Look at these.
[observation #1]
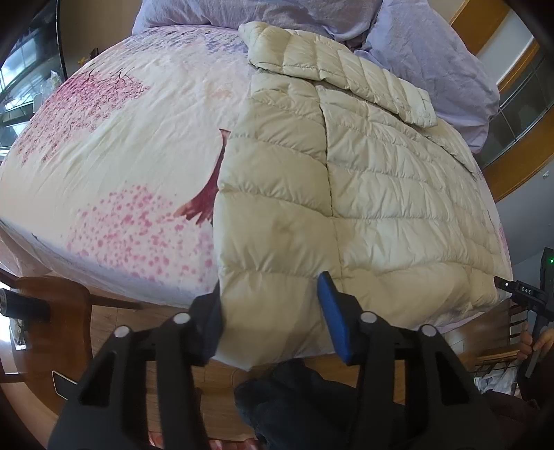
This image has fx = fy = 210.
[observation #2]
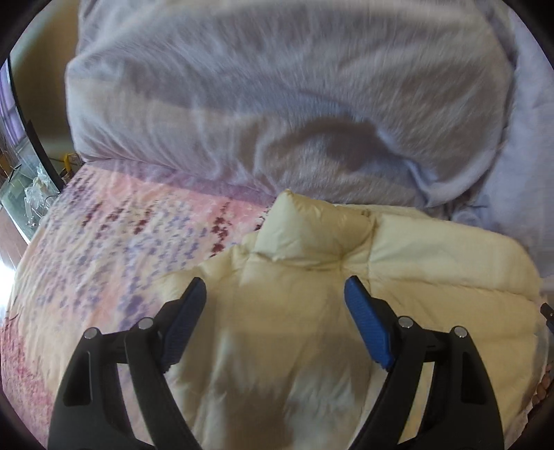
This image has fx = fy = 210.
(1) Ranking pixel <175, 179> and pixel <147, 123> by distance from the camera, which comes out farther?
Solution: pixel <175, 179>
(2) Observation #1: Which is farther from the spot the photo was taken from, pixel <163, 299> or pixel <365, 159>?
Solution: pixel <365, 159>
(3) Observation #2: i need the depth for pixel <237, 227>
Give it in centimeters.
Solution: 19.6cm
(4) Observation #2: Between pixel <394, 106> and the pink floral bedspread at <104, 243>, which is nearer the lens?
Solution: pixel <394, 106>
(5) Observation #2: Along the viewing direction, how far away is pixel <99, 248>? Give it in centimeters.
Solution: 16.1cm
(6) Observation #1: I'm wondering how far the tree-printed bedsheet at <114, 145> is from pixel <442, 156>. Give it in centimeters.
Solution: 45.6cm
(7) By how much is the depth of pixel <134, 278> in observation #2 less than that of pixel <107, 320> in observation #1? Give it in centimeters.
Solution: 48.1cm
